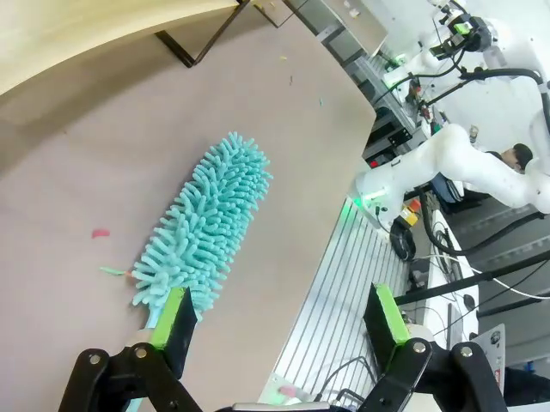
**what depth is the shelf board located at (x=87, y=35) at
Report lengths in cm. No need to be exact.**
~21 cm

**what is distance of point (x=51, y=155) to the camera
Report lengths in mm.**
~307 mm

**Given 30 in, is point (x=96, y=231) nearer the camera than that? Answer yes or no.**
Yes

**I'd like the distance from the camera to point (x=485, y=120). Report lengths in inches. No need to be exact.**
~115 in

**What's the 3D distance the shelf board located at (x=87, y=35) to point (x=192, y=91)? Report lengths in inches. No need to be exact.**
~11 in

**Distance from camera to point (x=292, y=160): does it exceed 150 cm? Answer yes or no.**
No

